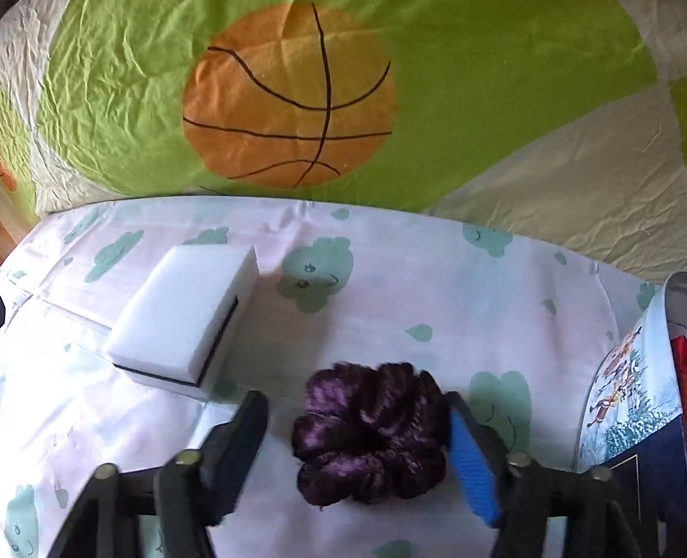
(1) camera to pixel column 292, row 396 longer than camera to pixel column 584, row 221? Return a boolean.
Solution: false
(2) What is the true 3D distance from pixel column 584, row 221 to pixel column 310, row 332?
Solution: 23.5 cm
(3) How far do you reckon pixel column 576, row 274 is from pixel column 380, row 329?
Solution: 16.3 cm
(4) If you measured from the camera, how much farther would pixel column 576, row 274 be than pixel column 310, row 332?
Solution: 3.0 cm
